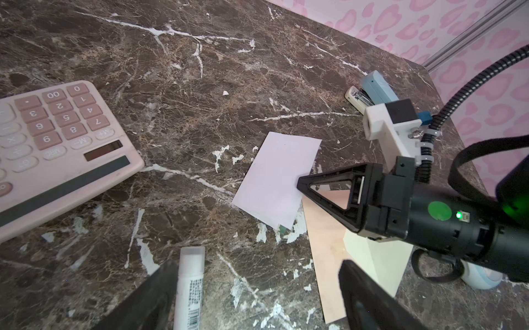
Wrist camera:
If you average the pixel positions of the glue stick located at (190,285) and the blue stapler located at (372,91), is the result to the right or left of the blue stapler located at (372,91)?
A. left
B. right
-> A. left
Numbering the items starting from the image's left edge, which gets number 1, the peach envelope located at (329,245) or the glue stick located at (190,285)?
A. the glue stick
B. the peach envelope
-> A. the glue stick
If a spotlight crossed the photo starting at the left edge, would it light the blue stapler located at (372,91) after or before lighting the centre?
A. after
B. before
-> A. after
